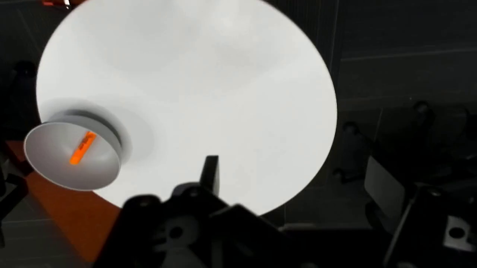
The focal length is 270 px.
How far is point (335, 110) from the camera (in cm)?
56.2
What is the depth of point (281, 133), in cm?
58.9
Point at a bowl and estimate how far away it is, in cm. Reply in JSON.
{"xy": [45, 149], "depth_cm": 54.9}
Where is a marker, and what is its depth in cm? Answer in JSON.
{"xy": [82, 148], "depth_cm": 56.4}
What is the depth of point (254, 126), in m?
0.58
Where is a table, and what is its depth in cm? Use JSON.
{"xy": [205, 93], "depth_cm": 52.5}
